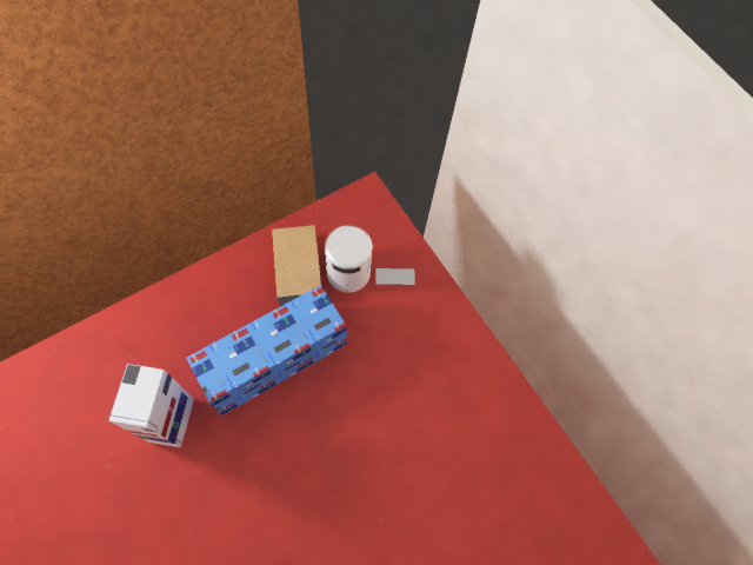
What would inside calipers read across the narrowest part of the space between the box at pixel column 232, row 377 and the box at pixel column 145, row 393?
2.5 cm.
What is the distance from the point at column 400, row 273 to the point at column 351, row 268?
13.4 cm.
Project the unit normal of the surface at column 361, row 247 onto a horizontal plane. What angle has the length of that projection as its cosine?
89 degrees.
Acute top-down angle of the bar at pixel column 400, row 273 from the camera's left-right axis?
0 degrees.
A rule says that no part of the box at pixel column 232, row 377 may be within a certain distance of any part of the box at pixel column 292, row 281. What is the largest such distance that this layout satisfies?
0.7 cm.
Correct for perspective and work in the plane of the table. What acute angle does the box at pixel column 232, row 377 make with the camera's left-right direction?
32 degrees.
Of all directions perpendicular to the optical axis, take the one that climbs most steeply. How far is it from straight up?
67 degrees.
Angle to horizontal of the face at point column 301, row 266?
0 degrees.
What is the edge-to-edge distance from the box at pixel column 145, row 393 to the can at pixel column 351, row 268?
28.7 cm.
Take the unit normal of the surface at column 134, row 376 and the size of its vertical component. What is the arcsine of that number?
90 degrees.
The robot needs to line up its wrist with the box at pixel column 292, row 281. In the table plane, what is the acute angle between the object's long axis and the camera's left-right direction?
82 degrees.
